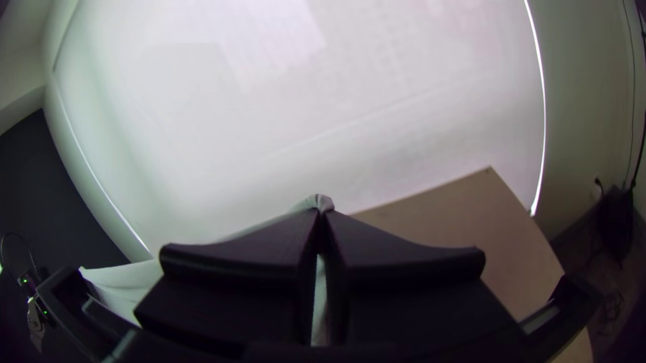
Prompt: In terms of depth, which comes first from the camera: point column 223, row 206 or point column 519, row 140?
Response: Point column 519, row 140

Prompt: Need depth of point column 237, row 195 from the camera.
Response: 66.2 cm

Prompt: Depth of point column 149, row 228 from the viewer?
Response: 82.3 cm

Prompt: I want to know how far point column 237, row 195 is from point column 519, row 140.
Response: 86.8 cm

